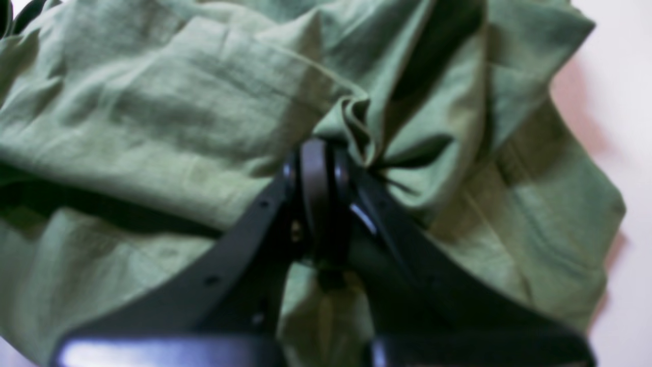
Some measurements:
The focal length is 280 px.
**Question:** Which has more distance from the camera: pixel (x=460, y=69) or pixel (x=389, y=258)? Reply in plain English.
**Answer:** Pixel (x=460, y=69) is farther.

**Question:** Which has more distance from the camera: pixel (x=303, y=131) or pixel (x=248, y=346)? Reply in plain English.
**Answer:** Pixel (x=303, y=131) is farther.

**Question:** Estimate the camera's range to pixel (x=272, y=58). Reply in plain English.
**Answer:** 113 millimeters.

**Question:** Given 60 millimeters, is pixel (x=185, y=145) nearer the camera than that? (Y/N)
**Answer:** N

**Question:** Tell me how far it is between pixel (x=272, y=58) and pixel (x=185, y=145). Reply in plain English.
**Answer:** Roughly 53 millimeters.

**Question:** From the camera, how far is pixel (x=282, y=127)? Reply in plain English.
**Answer:** That's 116 millimeters.

**Question:** How long would a straight line from pixel (x=303, y=131) to pixel (x=282, y=127) be? Reply in plain English.
**Answer:** That's roughly 9 millimeters.

